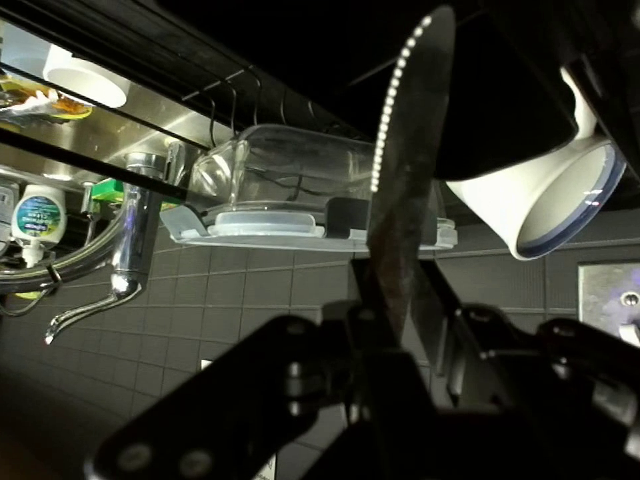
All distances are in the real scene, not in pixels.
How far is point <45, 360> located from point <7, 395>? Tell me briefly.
Somewhere around 30.3 cm.

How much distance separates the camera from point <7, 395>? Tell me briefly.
The camera is 133.3 cm from point <7, 395>.

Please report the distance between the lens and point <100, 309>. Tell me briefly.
Roughly 60.1 cm.

